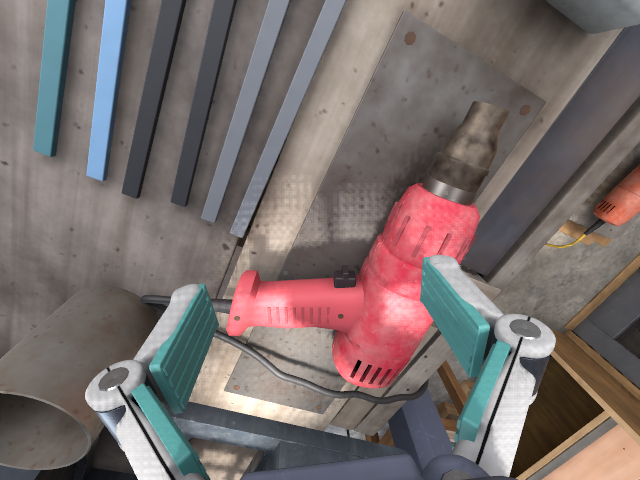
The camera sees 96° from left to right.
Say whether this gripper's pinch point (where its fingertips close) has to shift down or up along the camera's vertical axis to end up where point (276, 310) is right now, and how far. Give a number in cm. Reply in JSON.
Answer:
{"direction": "down", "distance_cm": 3.3}

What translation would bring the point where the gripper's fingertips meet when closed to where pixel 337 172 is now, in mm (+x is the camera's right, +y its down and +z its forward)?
(16, -78, 101)

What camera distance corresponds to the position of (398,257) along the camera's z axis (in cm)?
20.9

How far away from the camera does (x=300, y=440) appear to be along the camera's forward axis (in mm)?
369

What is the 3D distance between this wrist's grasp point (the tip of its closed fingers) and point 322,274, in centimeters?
14.3

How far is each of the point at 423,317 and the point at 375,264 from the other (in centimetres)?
5.3

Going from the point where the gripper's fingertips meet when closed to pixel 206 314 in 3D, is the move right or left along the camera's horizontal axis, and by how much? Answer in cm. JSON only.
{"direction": "left", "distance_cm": 4.7}

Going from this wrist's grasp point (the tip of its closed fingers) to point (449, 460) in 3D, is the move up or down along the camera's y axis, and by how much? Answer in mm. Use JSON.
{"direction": "down", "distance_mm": 21}

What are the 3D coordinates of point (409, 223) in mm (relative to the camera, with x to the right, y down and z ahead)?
(62, -12, 202)

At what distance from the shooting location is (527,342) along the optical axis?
8.2 cm

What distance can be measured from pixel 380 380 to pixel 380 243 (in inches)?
4.90

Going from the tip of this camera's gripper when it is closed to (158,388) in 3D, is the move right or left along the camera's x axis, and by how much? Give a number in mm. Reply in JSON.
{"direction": "left", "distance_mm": 53}

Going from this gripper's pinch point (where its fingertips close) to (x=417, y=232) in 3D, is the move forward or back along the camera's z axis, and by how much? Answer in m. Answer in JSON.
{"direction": "forward", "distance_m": 0.064}

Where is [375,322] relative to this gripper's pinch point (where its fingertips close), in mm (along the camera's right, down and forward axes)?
(44, 40, 91)

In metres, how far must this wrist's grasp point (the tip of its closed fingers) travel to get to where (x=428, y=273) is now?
0.050

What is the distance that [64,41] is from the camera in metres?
0.186

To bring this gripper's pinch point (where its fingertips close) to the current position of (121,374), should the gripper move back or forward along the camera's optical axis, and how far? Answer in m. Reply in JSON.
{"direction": "back", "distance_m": 0.049}

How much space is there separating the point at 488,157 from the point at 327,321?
0.166m

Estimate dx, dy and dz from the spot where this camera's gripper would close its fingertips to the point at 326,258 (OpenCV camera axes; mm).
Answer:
(7, -6, 135)

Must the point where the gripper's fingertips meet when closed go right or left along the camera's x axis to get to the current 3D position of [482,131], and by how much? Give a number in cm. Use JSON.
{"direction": "right", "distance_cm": 10.3}
